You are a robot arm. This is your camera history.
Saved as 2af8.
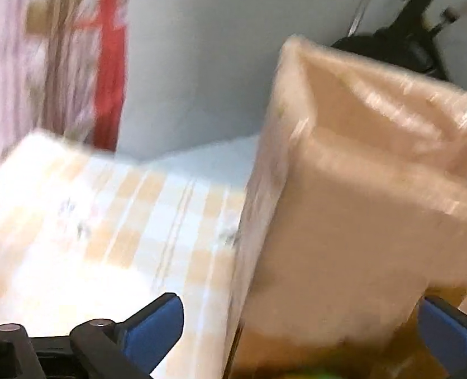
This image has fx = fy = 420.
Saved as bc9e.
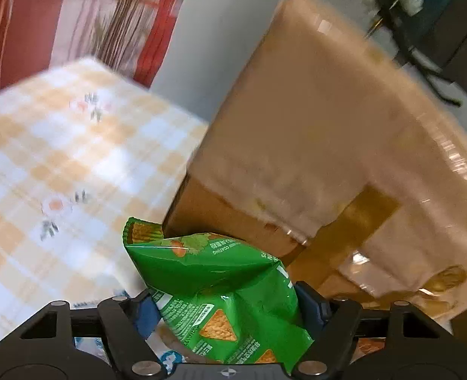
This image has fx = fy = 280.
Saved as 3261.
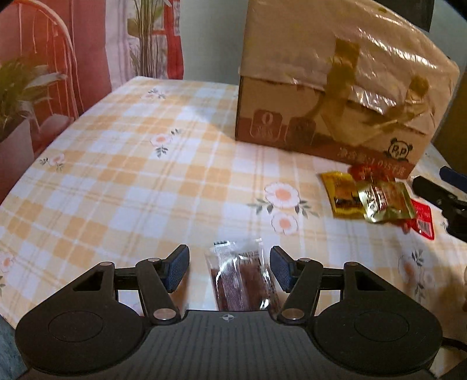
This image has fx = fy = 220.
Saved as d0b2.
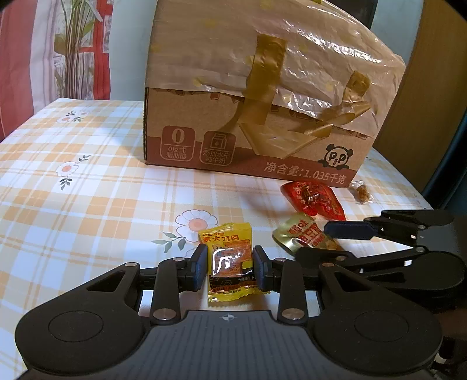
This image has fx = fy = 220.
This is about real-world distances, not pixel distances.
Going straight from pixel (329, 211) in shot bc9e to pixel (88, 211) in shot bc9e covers 0.205m.
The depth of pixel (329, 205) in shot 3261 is 0.224m.
